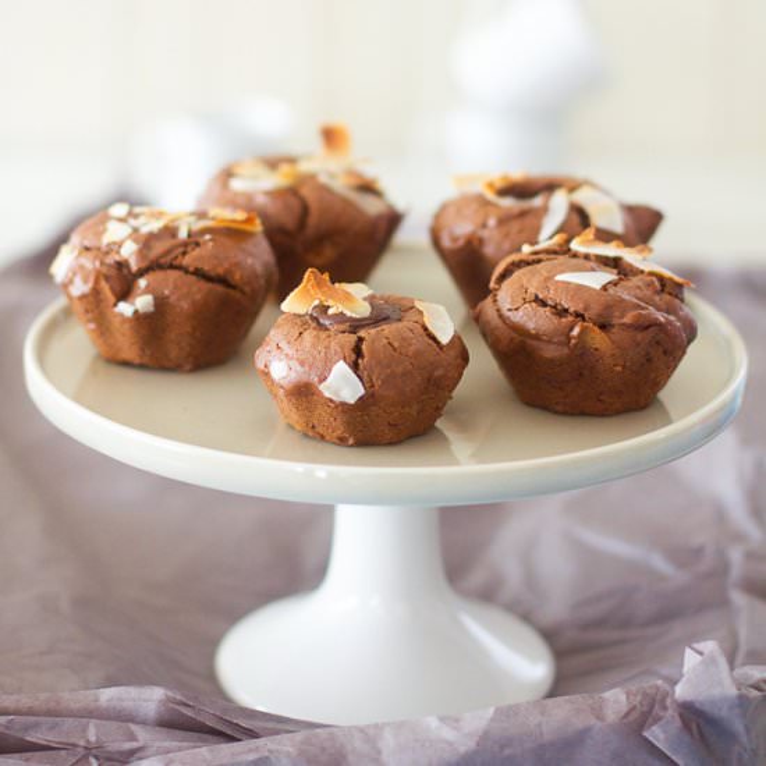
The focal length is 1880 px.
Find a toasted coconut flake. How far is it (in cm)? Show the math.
Position in the image: (323, 297)
Edge pixels: (290, 293), (371, 307)
Apparent span = √((371 - 290)² + (307 - 293)²) = 82 px
Real span ≈ 2.3 cm
Distance from the camera = focal length · real span / apparent span = 1880 · 2.3 / 82 = 52.7 cm
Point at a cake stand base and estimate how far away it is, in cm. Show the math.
Position in the image: (380, 634)
Edge pixels: (219, 645), (534, 631)
Apparent span = √((534 - 219)² + (645 - 631)²) = 315 px
Real span ≈ 10.4 cm
Distance from the camera = focal length · real span / apparent span = 1880 · 10.4 / 315 = 62.1 cm
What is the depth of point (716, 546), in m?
0.68
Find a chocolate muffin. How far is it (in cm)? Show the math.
Position in the image: (525, 222)
Edge pixels: (431, 236), (656, 210)
Apparent span = √((656 - 431)² + (236 - 210)²) = 226 px
Real span ≈ 7.4 cm
Distance from the camera = focal length · real span / apparent span = 1880 · 7.4 / 226 = 61.6 cm
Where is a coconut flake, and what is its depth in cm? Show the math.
Position in the image: (606, 247)
Edge pixels: (571, 241), (651, 254)
Apparent span = √((651 - 571)² + (254 - 241)²) = 81 px
Real span ≈ 2.4 cm
Distance from the camera = focal length · real span / apparent span = 1880 · 2.4 / 81 = 55.7 cm
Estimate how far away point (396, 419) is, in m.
0.52
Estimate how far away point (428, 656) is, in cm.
62.0
